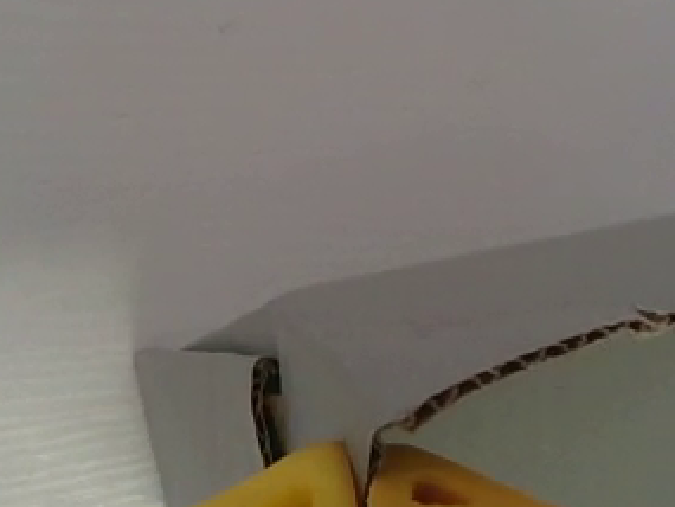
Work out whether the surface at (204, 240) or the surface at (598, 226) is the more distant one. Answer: The surface at (598, 226)
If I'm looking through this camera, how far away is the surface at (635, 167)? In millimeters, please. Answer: Approx. 253 mm
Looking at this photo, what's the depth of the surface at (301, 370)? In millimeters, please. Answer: Approx. 107 mm
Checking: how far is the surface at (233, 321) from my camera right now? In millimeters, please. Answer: Approx. 212 mm
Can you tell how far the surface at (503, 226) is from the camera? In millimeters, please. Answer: Approx. 238 mm
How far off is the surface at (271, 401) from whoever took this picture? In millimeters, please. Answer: Approx. 120 mm
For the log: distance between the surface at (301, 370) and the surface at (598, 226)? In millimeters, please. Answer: Approx. 160 mm
